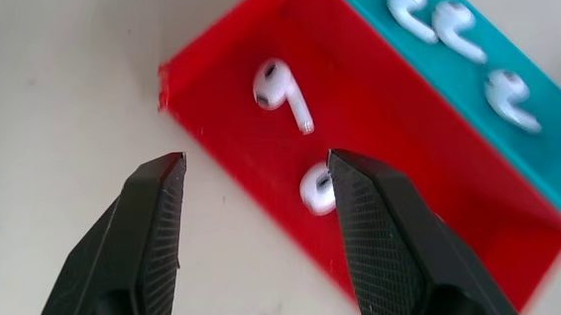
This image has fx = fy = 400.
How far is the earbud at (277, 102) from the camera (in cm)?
18.5
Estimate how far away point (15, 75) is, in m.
0.172
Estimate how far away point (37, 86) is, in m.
0.173
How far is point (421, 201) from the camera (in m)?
0.070
